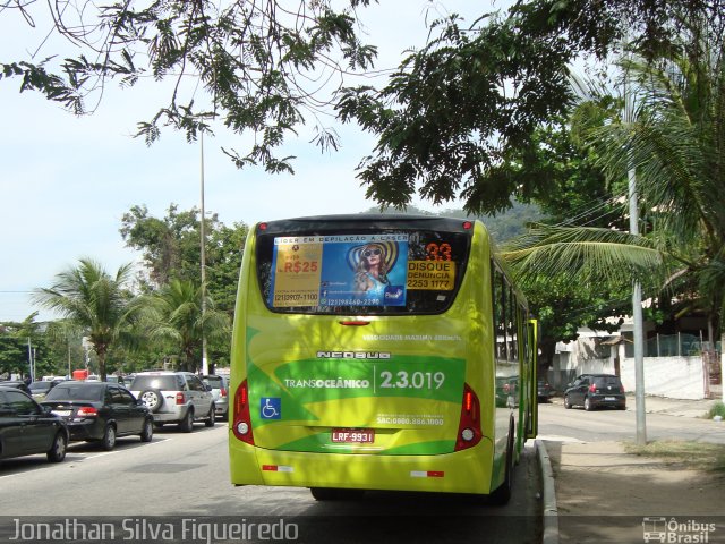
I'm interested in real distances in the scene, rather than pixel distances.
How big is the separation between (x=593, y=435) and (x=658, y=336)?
63.6 ft

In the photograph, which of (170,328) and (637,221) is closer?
(637,221)

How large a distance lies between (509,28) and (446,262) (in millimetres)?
2618

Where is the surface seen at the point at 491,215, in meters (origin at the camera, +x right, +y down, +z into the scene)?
(1.45, -0.63, 9.00)

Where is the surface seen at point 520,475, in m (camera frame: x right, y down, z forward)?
(2.64, 3.39, 13.34)

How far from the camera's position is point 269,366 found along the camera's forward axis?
7738mm

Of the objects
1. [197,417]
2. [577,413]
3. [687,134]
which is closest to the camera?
[687,134]

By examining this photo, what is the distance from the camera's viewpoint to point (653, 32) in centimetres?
941

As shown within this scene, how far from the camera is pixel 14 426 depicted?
13.8 meters

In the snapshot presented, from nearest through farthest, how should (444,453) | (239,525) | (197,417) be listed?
(444,453) → (239,525) → (197,417)

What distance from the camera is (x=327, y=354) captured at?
7.59 m

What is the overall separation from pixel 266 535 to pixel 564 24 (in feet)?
20.7

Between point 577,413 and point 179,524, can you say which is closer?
point 179,524

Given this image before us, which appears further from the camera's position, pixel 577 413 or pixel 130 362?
pixel 130 362

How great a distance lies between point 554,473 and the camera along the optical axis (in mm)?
12312

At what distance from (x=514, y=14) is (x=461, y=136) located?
4.57 ft

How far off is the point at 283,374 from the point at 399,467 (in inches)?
55.6

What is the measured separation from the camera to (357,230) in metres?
7.95

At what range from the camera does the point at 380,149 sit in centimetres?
845

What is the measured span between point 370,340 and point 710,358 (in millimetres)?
30051

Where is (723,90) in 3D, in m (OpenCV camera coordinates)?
(4.66, -2.35, 10.34)

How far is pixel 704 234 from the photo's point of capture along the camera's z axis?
477 inches

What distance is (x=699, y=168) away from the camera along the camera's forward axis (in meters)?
10.9
